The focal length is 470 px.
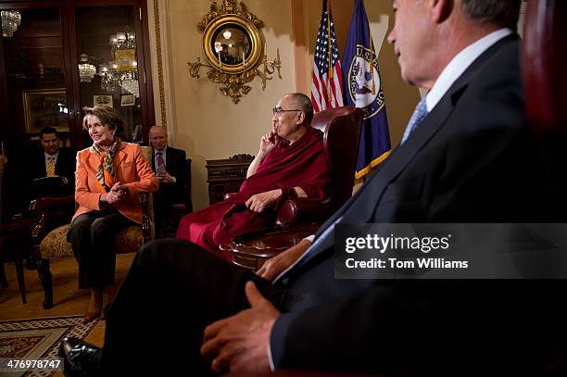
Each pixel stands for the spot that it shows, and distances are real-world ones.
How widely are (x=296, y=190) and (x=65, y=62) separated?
169 inches

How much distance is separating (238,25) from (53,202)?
3.27 m

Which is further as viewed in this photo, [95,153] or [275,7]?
[275,7]

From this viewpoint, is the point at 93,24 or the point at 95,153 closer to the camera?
the point at 95,153

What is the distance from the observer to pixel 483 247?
67 centimetres

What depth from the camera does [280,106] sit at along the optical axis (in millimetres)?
2916

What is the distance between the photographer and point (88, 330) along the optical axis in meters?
2.69

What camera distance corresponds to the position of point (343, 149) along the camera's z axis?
2.68m

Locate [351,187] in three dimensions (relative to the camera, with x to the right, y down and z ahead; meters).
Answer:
(0.41, -0.01, 2.84)

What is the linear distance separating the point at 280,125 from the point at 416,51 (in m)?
1.96

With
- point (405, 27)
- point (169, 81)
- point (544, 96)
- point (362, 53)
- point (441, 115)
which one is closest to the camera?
point (544, 96)

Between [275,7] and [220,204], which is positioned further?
[275,7]

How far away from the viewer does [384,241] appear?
0.81m

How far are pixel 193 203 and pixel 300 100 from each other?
3.20m

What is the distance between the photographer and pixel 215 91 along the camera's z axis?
5629mm

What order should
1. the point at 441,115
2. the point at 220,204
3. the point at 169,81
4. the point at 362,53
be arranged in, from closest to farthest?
the point at 441,115 < the point at 220,204 < the point at 362,53 < the point at 169,81

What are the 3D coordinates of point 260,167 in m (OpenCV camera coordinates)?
(-0.15, -0.14, 3.02)

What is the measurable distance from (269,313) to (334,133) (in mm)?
1909

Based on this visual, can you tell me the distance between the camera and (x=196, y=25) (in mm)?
5551

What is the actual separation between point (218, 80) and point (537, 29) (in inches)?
212

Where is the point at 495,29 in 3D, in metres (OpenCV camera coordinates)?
(0.41, -0.31, 0.90)

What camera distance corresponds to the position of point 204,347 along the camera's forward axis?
32.0 inches

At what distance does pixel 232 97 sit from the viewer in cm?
565
